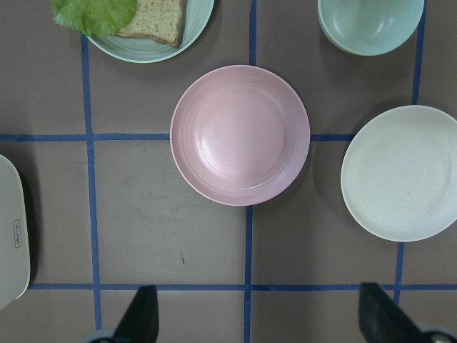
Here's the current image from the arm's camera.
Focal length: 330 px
Along the direction of approach, how far does the pink plate near (240, 128) lie ahead of the tips?
(1) 0.217 metres
(2) 0.348 metres
(3) 0.558 metres
(4) 0.895 metres
Answer:
(2)
For alignment with the pink plate near (240, 128), how much vertical motion in the tool frame does the gripper need?
(1) up 0.087 metres
(2) down 0.087 metres
Answer:
(1)
